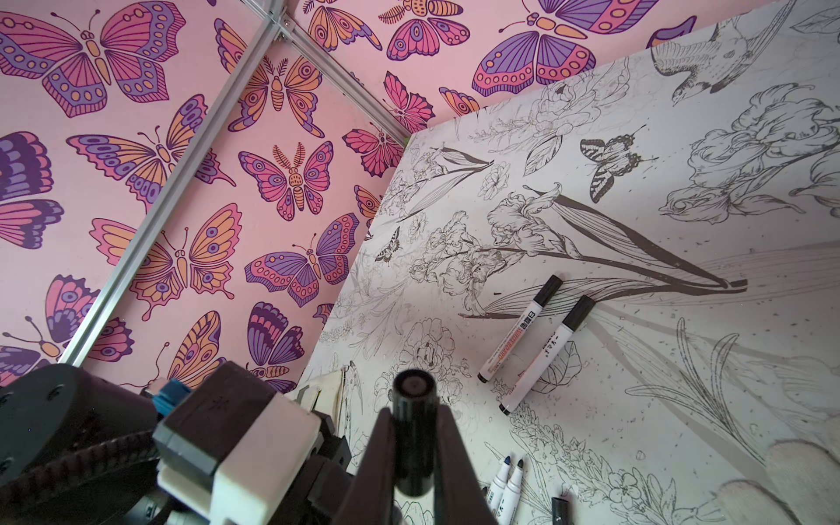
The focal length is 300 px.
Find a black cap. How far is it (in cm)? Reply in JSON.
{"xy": [552, 285], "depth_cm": 31.9}
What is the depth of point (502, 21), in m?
0.437
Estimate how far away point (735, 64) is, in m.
0.286
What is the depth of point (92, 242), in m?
0.538
